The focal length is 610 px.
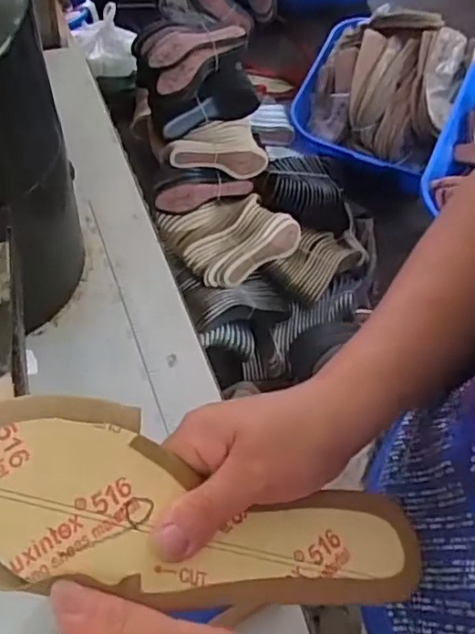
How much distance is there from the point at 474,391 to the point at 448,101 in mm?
1618

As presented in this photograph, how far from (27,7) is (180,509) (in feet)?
1.230

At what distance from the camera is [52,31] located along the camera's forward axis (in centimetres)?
88.5

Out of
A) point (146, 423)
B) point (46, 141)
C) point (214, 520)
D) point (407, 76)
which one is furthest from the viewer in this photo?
point (407, 76)

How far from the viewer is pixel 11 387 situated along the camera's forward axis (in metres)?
0.400

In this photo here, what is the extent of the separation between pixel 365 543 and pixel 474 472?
7.1cm

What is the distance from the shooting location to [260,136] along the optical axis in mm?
1673

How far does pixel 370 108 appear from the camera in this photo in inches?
68.12

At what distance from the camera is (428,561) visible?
1.079 feet

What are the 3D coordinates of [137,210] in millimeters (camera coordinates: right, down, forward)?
(-125, -132, 735)

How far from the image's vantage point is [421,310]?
35.6 cm

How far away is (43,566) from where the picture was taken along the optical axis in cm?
25.6

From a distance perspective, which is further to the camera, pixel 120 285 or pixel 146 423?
pixel 120 285

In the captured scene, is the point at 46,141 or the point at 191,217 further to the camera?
the point at 191,217

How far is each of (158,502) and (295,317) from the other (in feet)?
3.783

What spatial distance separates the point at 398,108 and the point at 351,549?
5.223 feet

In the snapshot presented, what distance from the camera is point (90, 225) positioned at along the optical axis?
0.726m

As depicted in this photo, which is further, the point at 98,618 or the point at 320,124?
the point at 320,124

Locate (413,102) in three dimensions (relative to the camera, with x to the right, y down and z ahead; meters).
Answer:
(0.461, -0.578, 1.704)

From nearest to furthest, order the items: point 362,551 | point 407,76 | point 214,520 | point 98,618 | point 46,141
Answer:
point 98,618
point 214,520
point 362,551
point 46,141
point 407,76

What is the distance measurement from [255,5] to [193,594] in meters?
2.437

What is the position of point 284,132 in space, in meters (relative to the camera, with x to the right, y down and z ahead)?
(0.125, -0.517, 1.725)

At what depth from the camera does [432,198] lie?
3.964 ft
